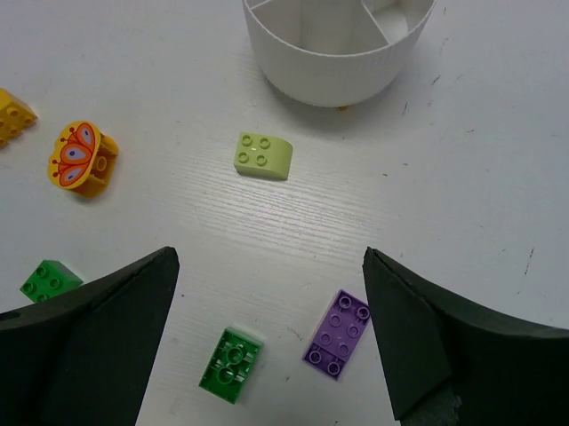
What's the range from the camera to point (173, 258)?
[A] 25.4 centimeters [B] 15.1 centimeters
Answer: B
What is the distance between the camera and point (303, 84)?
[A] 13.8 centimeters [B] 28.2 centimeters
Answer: B
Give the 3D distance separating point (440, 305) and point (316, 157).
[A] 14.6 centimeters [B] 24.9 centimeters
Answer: B
